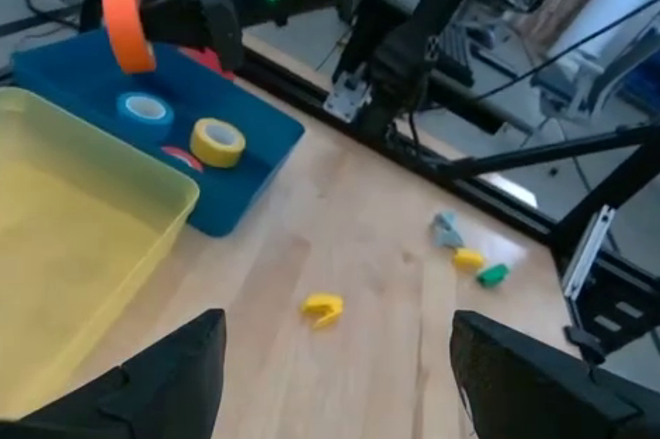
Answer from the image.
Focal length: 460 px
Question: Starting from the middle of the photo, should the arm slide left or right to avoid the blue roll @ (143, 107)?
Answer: right

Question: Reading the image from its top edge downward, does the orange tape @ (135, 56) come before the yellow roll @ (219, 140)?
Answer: yes

